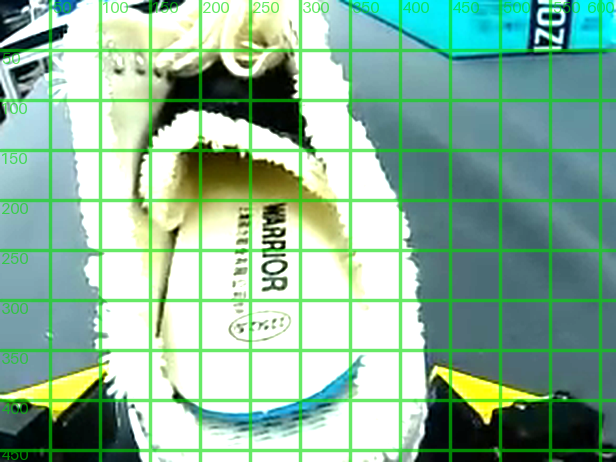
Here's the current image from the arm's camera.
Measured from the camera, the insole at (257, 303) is 10.8cm away.
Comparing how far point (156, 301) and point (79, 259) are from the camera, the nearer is point (156, 301).
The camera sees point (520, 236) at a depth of 17.6cm.
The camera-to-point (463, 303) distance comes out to 15.1cm.
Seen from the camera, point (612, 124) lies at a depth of 25.2cm.
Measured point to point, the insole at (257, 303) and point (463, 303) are 8.2cm apart.
